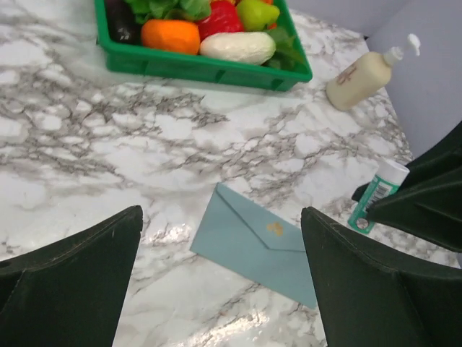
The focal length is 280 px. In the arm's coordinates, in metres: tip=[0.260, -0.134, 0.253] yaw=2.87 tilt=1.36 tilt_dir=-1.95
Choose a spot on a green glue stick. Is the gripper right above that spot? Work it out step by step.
Green glue stick: at (392, 173)
Spot straight below the gripper: (136, 269)
Error right in the picture: about 0.130 m
Error up in the picture: about 0.044 m
Picture right, in the arm's axes = (cos(yaw), sin(yaw)) = (cos(2.87), sin(2.87)) = (-0.963, 0.268)
Picture up, in the arm's axes = (-sin(yaw), cos(yaw)) = (-0.268, -0.963)
Move = error right * picture right + error up * picture up = 0.130 * (-0.963, 0.268) + 0.044 * (-0.268, -0.963) = (-0.137, -0.008) m
New position = tip + move = (0.260, -0.134) + (-0.137, -0.008) = (0.123, -0.142) m
Length of the move = sqrt((-0.137)^2 + (-0.008)^2) = 0.137 m
Lined up (within 0.02 m)? 0.137 >= 0.02, so no
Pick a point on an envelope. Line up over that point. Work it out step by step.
Envelope: at (241, 236)
Spot straight below the gripper: (136, 269)
Error right in the picture: about 0.141 m
Error up in the picture: about 0.056 m
Picture right, in the arm's axes = (cos(yaw), sin(yaw)) = (cos(2.87), sin(2.87)) = (-0.963, 0.268)
Picture up, in the arm's axes = (-sin(yaw), cos(yaw)) = (-0.268, -0.963)
Move = error right * picture right + error up * picture up = 0.141 * (-0.963, 0.268) + 0.056 * (-0.268, -0.963) = (-0.151, -0.016) m
New position = tip + move = (0.260, -0.134) + (-0.151, -0.016) = (0.109, -0.150) m
Length of the move = sqrt((-0.151)^2 + (-0.016)^2) = 0.152 m
Already lined up (within 0.02 m)? 0.152 >= 0.02, so no
